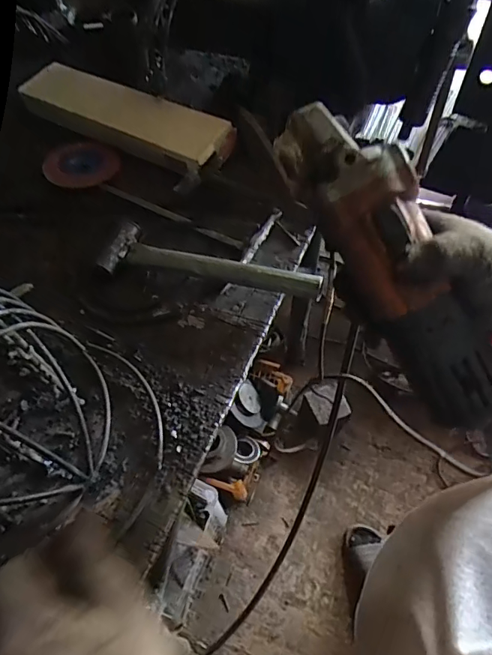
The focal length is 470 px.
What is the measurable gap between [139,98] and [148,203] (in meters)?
0.156

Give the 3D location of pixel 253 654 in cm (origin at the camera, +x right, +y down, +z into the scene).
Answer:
(1.8, 73.8, 105.2)

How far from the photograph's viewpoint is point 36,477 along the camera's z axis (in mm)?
393

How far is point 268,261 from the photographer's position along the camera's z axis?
51.7cm

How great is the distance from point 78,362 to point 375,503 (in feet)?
3.324

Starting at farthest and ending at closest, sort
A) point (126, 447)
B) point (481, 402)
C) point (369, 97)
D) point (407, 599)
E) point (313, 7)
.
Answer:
point (369, 97)
point (313, 7)
point (126, 447)
point (481, 402)
point (407, 599)

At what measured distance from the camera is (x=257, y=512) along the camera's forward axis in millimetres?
1209

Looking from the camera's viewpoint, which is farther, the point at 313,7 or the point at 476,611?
the point at 313,7

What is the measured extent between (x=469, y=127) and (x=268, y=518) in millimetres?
1182

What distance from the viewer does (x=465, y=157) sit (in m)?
1.400

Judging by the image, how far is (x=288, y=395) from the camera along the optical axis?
1270mm

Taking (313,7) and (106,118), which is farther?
(106,118)

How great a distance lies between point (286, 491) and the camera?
123.7cm

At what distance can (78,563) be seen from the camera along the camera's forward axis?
0.855ft

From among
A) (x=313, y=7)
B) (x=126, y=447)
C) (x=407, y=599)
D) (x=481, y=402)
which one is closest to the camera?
(x=407, y=599)

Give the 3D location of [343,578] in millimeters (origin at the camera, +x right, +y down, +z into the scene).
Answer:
(236, 610, 1135)

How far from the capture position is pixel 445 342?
0.333 meters

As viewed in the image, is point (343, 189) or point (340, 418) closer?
point (343, 189)

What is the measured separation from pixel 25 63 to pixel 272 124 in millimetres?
454

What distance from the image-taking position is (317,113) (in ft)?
1.027

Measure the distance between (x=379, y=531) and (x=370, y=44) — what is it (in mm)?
1074

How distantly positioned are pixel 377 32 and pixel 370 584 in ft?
1.735

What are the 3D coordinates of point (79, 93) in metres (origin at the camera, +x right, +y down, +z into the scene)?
(-0.219, -0.308, 0.613)
